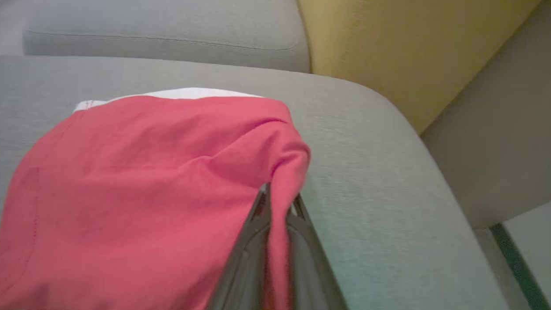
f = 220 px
Which is the more distant of pixel column 311, row 54 and pixel column 364, row 265? Answer: Pixel column 311, row 54
What's the spatial distance between pixel column 364, row 265 and pixel column 348, row 34? Round it. Don't use digits. Answer: Thirty-seven centimetres
Give me the range from the camera to pixel column 120, row 32. Round it. Don't use digits. Answer: Thirty-nine centimetres
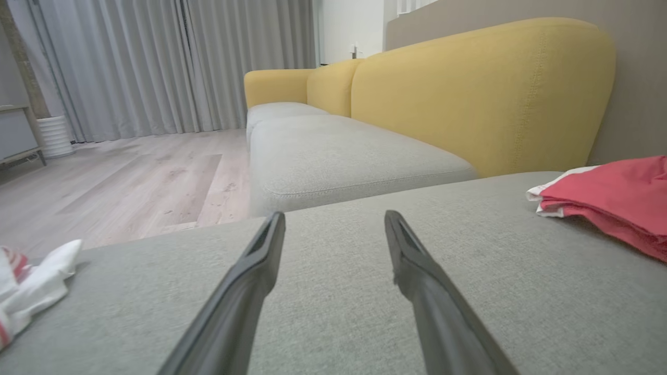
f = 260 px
Which is the more distant of the red garment at column 615, row 198 and pixel column 377, row 89? Answer: Pixel column 377, row 89
What's the spatial distance between pixel column 377, row 89 and the red garment at column 615, row 198? Round it. Don't use digits. Answer: One hundred ten centimetres
Give me the range from the camera to pixel column 102, row 251. Round it. Don't use digits. Answer: Twenty-eight centimetres
